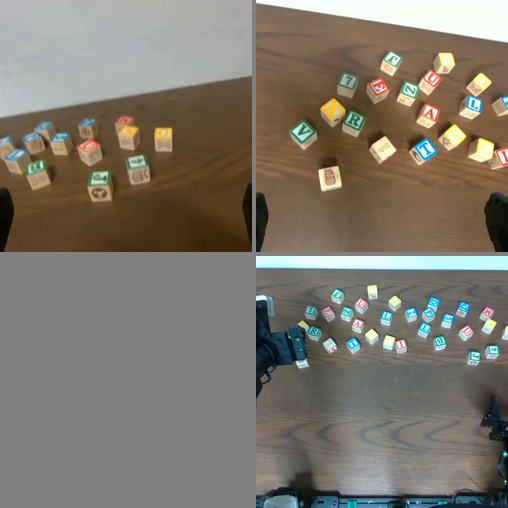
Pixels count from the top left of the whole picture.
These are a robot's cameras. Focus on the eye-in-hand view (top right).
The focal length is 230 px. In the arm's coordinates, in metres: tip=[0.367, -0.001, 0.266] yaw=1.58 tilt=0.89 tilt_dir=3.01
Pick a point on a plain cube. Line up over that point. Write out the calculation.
Plain cube: pixel (330, 177)
Where the gripper would land: (339, 221)
Gap right in the picture ~ -0.020 m
Gap up in the picture ~ 0.058 m
Picture right, in the arm's axes = (cos(yaw), sin(yaw)) = (cos(1.58), sin(1.58)) = (-0.009, 1.000)
Picture up, in the arm's axes = (-sin(yaw), cos(yaw)) = (-1.000, -0.009)
Move = gap right * picture right + gap up * picture up = -0.020 * (-0.009, 1.000) + 0.058 * (-1.000, -0.009) = (-0.058, -0.021) m
New position = tip + move = (0.367, -0.001) + (-0.058, -0.021) = (0.309, -0.022) m
Distance to move = sqrt((-0.058)**2 + (-0.021)**2) = 0.062 m
Lined up to begin with (within 0.02 m)? 0.062 >= 0.02, so no
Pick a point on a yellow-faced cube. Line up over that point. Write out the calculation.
Yellow-faced cube: pixel (332, 110)
Where the gripper would land: (339, 221)
Gap right in the picture ~ -0.025 m
Gap up in the picture ~ 0.166 m
Picture right, in the arm's axes = (cos(yaw), sin(yaw)) = (cos(1.58), sin(1.58)) = (-0.009, 1.000)
Picture up, in the arm's axes = (-sin(yaw), cos(yaw)) = (-1.000, -0.009)
Move = gap right * picture right + gap up * picture up = -0.025 * (-0.009, 1.000) + 0.166 * (-1.000, -0.009) = (-0.166, -0.026) m
New position = tip + move = (0.367, -0.001) + (-0.166, -0.026) = (0.201, -0.027) m
Distance to move = sqrt((-0.166)**2 + (-0.026)**2) = 0.168 m
Lined up to begin with (within 0.02 m)? 0.168 >= 0.02, so no
